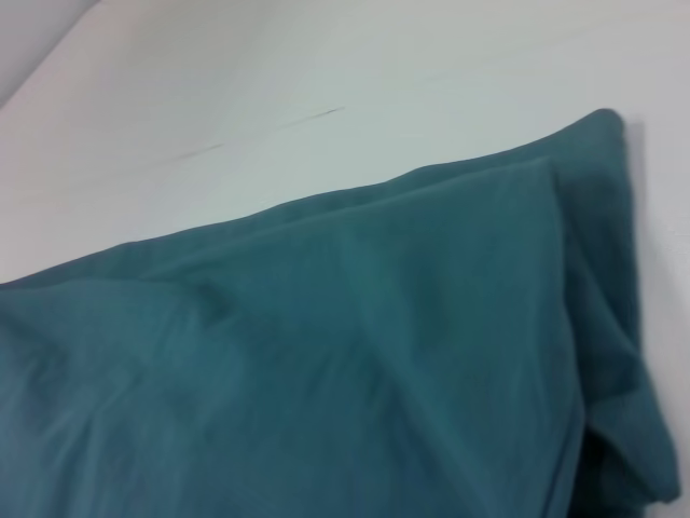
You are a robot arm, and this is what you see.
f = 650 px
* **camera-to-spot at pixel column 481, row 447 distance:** 24 cm
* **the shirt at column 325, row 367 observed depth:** 31 cm
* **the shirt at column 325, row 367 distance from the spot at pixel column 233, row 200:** 20 cm
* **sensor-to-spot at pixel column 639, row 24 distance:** 38 cm
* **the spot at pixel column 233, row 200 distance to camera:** 48 cm
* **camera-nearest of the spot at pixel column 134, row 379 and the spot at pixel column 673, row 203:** the spot at pixel column 673, row 203
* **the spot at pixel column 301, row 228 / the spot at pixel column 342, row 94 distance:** 16 cm
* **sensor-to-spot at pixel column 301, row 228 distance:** 39 cm
